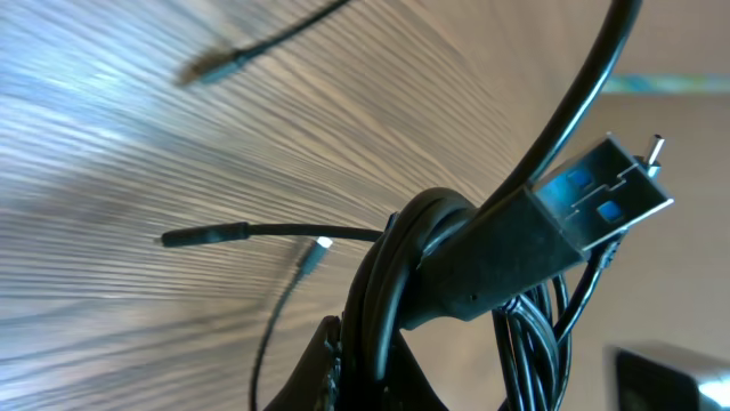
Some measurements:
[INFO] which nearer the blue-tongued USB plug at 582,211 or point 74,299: the blue-tongued USB plug at 582,211
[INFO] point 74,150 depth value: 6.4 inches
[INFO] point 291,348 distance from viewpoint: 11.5 inches
